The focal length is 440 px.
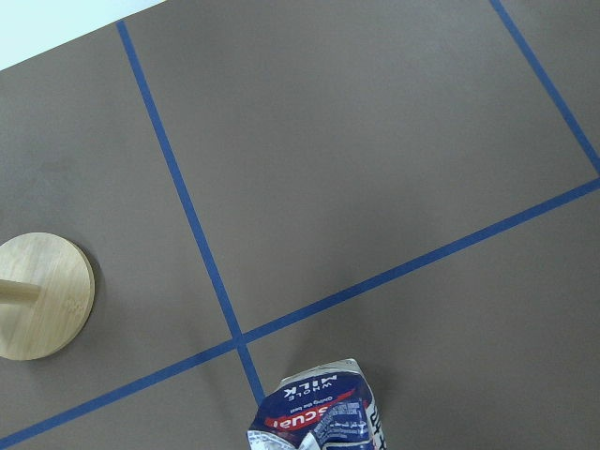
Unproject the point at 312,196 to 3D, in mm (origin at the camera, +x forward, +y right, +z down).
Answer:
(451, 13, -32)

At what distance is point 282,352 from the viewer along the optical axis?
1.375 feet

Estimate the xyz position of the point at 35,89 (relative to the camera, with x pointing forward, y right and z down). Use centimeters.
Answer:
(50.2, -30.7, -16.0)

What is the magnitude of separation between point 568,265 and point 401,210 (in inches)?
6.54

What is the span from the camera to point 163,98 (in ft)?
1.600

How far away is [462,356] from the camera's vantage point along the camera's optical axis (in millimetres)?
407

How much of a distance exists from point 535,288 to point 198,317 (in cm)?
32.7

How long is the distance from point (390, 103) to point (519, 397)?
314 millimetres

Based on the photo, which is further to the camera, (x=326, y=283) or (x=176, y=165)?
(x=176, y=165)

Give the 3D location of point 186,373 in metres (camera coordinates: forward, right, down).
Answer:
(0.421, -0.110, 0.141)

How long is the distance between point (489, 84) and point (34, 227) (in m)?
0.509

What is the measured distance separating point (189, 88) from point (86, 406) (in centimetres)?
34.6

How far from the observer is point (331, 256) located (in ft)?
1.430

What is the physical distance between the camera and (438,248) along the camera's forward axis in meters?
0.430

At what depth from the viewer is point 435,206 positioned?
1.442 feet

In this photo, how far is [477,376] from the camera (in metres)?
0.402

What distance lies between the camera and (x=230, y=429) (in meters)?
0.407

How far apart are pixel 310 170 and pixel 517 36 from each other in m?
0.271

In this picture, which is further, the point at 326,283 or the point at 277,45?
the point at 277,45

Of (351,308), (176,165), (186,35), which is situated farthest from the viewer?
(186,35)

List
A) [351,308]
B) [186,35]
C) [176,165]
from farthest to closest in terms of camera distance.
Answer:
[186,35] → [176,165] → [351,308]

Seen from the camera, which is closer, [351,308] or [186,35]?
[351,308]

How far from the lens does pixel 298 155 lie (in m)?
0.462
